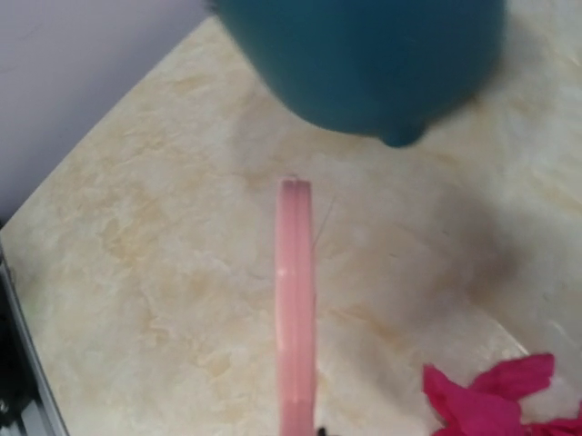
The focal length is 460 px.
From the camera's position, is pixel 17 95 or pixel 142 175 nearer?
pixel 142 175

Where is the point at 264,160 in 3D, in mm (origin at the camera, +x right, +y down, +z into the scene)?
(-19, -50, 402)

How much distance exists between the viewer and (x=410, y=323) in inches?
10.89

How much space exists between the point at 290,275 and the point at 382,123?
231 mm

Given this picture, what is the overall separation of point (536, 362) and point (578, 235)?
8.6 centimetres

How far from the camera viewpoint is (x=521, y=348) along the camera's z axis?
24.1 cm

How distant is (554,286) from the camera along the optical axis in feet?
0.817

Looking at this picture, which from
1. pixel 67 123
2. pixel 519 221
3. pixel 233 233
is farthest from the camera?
pixel 67 123

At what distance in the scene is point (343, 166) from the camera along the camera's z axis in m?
0.362

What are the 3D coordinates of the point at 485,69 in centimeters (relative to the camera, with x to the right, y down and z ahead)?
(14.2, -10.6, 30.7)

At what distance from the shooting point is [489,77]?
34.6 cm

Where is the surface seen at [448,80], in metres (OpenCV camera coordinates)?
(0.108, -0.092, 0.293)

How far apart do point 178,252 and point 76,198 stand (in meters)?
0.191

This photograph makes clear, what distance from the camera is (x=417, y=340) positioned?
0.270m

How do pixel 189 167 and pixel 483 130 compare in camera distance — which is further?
pixel 189 167

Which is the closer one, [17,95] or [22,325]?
[22,325]

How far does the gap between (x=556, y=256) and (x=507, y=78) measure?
157 mm

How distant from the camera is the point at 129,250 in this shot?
1.371 feet

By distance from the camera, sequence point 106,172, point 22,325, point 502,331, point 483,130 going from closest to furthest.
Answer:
point 502,331 < point 483,130 < point 22,325 < point 106,172

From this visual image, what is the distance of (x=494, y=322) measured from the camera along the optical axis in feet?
0.837

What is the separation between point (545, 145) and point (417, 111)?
0.093 meters

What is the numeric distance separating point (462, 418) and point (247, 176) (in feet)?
0.859

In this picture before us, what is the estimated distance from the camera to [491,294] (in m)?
0.264
